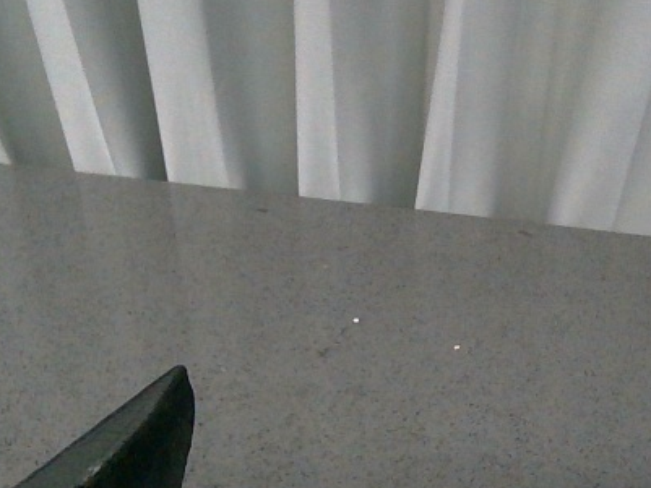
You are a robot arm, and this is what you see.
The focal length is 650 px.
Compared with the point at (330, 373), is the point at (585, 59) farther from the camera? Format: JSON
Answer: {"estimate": true}
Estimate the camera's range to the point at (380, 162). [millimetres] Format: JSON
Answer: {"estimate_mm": 704}
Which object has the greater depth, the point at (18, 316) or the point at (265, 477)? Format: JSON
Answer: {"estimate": "point at (18, 316)"}
